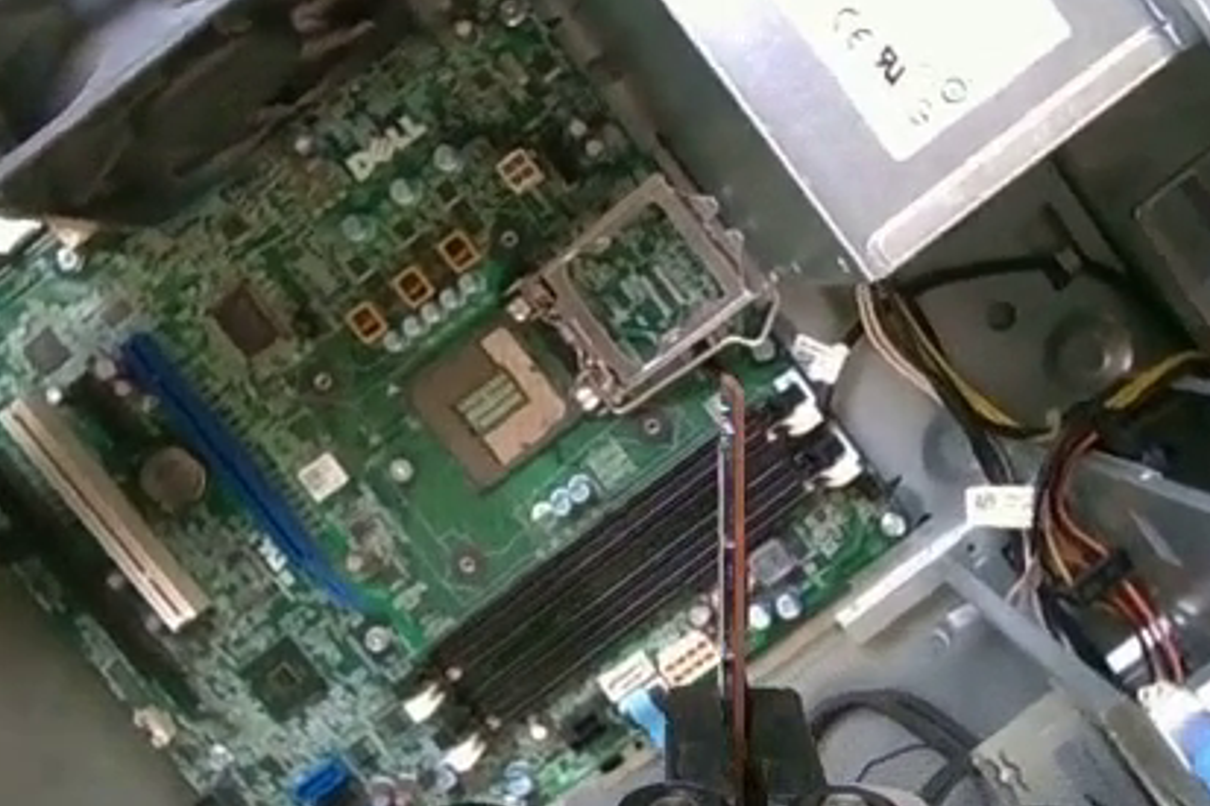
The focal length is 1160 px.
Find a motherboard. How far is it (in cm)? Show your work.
Position in the image: (341, 452)
Opposite edges: (104, 676), (714, 215)
Size in pixels = sqrt((714 - 104)^2 + (676 - 215)^2) = 765 px
Actual size ≈ 24.7 cm
Distance from the camera = focal length * actual size / size in pixels = 1160 * 24.7 / 765 = 37.5 cm
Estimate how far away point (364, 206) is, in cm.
36.4
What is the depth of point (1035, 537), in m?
0.35
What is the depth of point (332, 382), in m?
0.37
